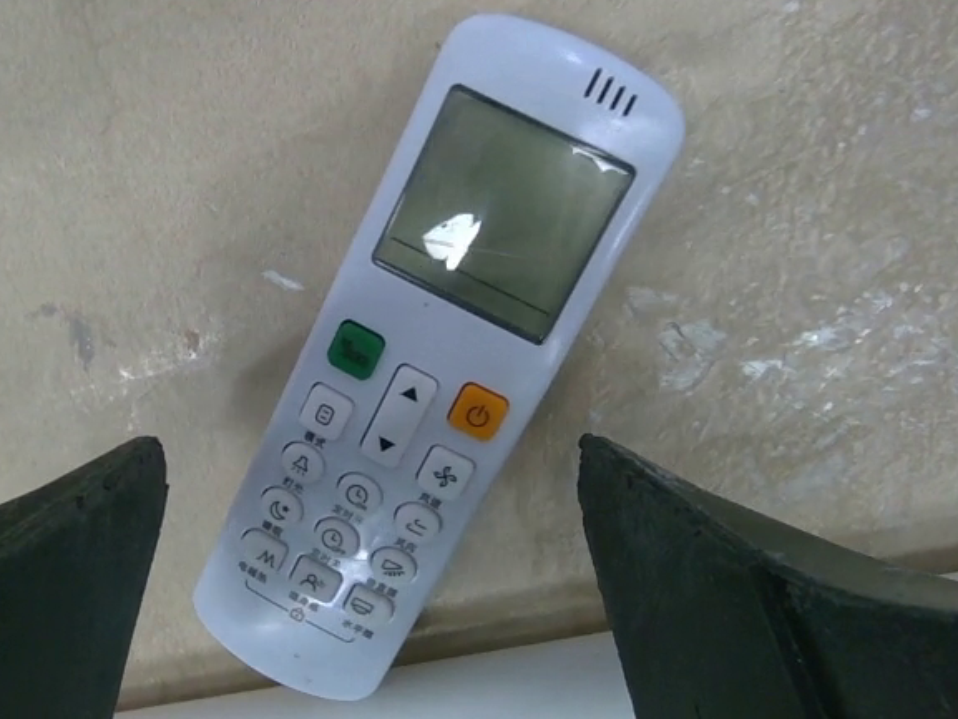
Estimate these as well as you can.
By how much, and which way, is the white remote control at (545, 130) off to the side of the gripper? Roughly is fine.
Answer:
Right: 31 mm
What's the along-axis gap between the gripper tips and the white remote control? Roughly is fine.
Answer:
30 mm
